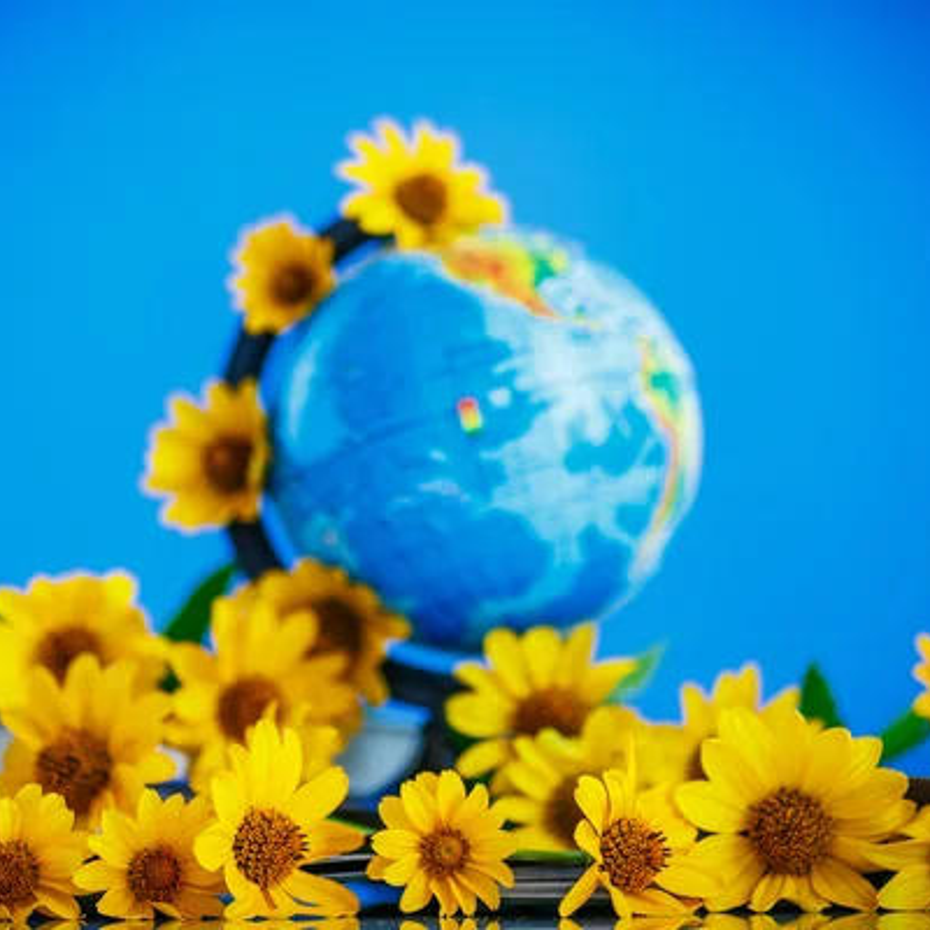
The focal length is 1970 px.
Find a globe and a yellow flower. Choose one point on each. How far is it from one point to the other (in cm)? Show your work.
Globe: at (484, 433), depth ≈ 69.2 cm
Yellow flower: at (791, 812), depth ≈ 52.4 cm
Difference in the image plane ≈ 12.7 cm
Depth difference = 69.2 − 52.4 = 16.8 cm
Straight-line distance = √(difference in the image plane² + depth difference²) = √(12.7² + 16.8²) = 21.1 cm
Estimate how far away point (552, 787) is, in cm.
59.0
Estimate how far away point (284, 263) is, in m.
0.79
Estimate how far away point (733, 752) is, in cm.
52.4
